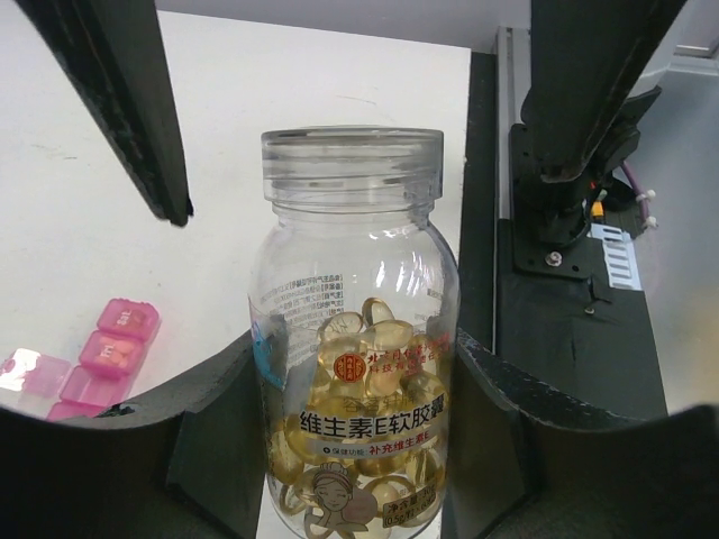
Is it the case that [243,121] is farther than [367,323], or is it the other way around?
[243,121]

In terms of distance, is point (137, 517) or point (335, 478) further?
point (335, 478)

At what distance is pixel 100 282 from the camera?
38.3cm

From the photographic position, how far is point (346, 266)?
93mm

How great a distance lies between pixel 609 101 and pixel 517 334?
0.304m

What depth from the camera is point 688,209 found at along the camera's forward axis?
450 millimetres

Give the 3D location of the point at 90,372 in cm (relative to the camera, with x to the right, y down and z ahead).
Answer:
(-20.0, 7.1, 32.2)

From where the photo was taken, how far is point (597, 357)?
1.173 ft

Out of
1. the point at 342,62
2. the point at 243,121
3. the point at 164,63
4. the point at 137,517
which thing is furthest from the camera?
the point at 342,62

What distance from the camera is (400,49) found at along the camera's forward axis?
0.580 m

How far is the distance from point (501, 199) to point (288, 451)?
15.64 inches

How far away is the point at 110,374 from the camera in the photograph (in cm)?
32.3

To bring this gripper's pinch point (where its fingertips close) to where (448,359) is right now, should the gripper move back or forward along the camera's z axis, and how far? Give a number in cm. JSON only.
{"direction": "back", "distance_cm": 4.2}

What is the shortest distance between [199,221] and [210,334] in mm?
120

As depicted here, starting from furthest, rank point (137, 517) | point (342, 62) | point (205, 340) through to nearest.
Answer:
point (342, 62) > point (205, 340) > point (137, 517)

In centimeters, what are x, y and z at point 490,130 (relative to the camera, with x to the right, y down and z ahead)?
(15.0, -17.1, 51.5)

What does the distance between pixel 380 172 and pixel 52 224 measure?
1.460 feet

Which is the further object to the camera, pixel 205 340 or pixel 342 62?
pixel 342 62

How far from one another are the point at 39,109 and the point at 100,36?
0.564 meters

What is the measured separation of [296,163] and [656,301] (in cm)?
41.3

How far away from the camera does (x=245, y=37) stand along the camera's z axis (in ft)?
1.904

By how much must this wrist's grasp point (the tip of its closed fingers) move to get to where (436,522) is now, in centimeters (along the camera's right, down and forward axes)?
(5.2, 15.0, 14.7)

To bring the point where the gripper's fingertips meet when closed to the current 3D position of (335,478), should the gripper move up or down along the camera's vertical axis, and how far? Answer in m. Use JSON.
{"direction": "down", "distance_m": 0.029}

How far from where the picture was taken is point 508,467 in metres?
0.073

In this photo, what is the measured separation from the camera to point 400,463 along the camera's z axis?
0.328 feet

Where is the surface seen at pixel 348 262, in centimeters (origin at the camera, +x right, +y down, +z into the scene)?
(-0.3, -0.3, 9.3)

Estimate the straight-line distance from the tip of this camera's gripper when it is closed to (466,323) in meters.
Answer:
0.246
